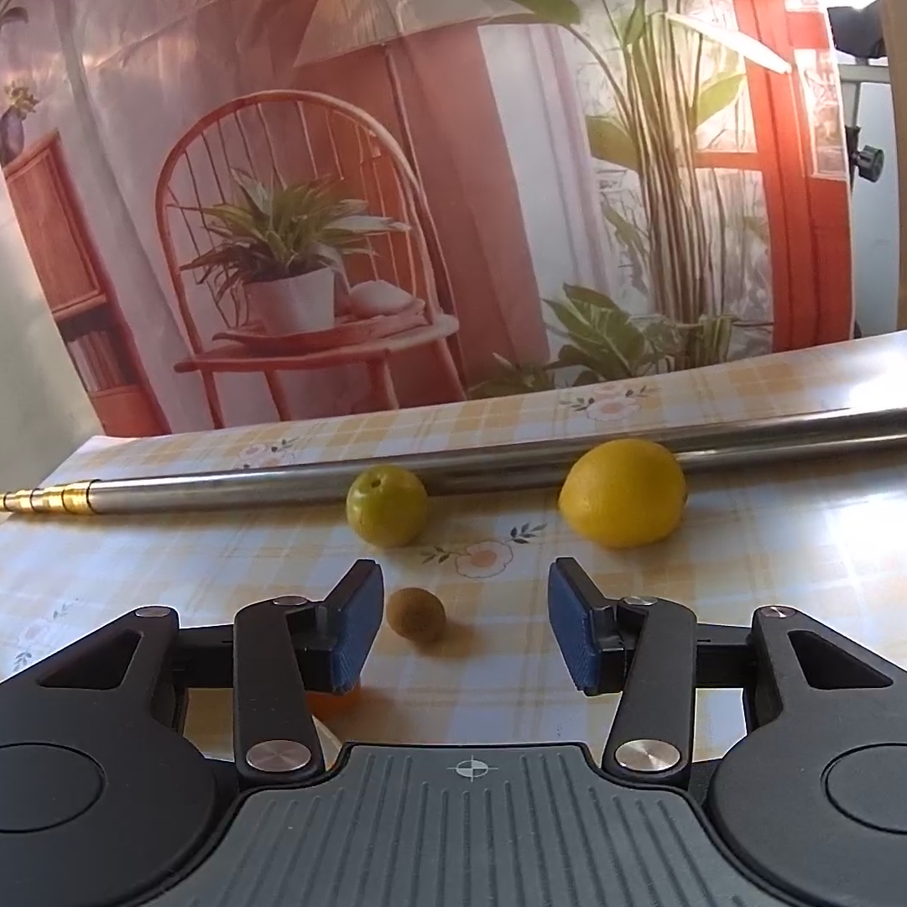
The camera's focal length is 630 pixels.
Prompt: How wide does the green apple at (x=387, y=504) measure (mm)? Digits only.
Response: 47

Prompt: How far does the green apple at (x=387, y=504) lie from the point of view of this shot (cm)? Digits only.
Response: 34.0

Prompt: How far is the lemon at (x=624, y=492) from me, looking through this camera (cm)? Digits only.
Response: 28.5

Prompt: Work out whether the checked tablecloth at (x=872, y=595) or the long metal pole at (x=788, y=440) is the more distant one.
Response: long metal pole

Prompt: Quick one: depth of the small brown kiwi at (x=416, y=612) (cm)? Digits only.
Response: 28.1

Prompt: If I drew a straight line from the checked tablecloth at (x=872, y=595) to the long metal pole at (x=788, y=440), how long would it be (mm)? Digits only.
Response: 110

